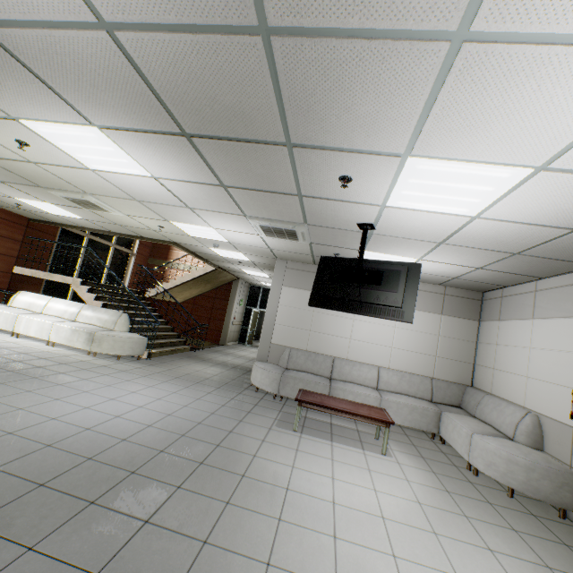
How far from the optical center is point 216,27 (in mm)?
1618

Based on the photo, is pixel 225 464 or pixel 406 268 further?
pixel 406 268

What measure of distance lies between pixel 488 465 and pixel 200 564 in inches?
164

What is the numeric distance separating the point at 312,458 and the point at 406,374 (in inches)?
145

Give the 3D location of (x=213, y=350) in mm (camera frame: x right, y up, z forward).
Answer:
(-2907, -2550, 11414)

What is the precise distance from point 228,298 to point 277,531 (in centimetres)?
1190

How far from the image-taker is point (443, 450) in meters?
5.21

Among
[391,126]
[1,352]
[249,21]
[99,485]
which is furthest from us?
[1,352]

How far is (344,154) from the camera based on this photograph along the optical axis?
2.53 metres

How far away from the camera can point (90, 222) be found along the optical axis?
7707mm

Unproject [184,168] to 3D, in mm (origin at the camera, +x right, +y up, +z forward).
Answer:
(-1214, 1406, 3422)

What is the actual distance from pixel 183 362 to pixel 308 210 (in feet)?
20.6

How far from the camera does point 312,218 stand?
4191mm

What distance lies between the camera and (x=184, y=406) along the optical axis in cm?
488

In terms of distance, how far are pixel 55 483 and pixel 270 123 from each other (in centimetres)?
356

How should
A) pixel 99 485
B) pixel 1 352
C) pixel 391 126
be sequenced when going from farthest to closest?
pixel 1 352
pixel 99 485
pixel 391 126

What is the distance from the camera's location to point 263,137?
2516 mm

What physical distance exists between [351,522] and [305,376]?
3.64 meters

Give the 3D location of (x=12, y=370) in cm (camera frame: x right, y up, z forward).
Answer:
(-472, -145, 495)

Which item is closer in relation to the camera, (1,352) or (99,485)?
(99,485)

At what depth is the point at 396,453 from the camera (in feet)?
15.2

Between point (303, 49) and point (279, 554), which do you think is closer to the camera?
point (303, 49)

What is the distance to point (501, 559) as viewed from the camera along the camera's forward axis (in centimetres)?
265
